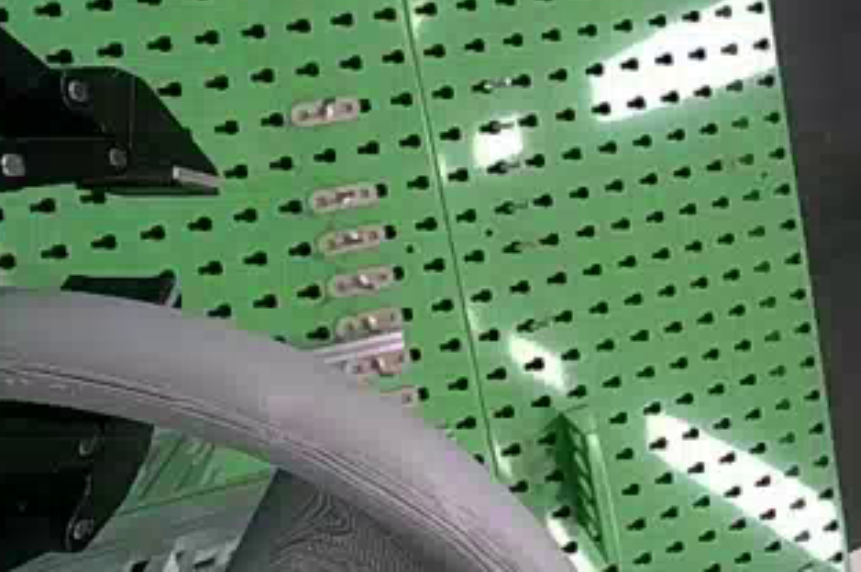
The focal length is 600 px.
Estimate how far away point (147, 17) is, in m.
0.64
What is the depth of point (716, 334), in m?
0.81
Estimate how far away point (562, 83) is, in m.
0.75
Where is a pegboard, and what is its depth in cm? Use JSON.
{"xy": [568, 136], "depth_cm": 75.3}
